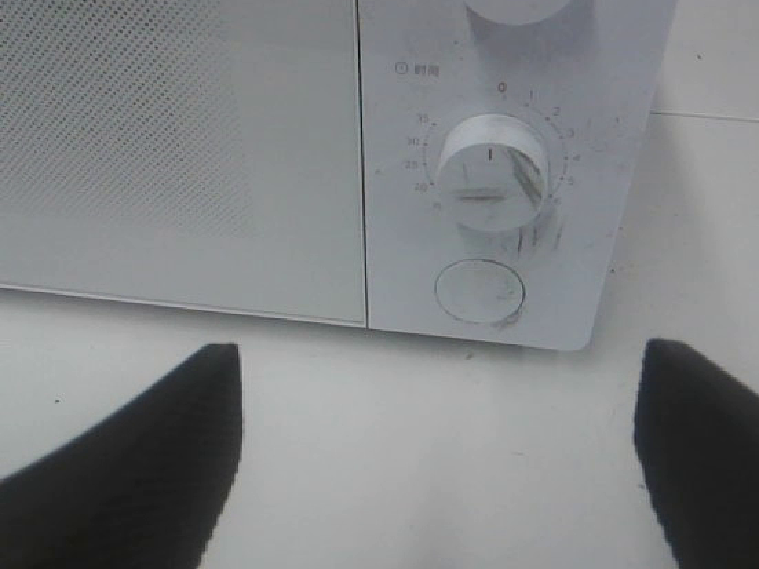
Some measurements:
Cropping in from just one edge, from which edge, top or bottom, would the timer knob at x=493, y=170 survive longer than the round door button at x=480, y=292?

Bottom

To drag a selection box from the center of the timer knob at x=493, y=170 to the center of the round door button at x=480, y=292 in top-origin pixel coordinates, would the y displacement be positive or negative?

Positive

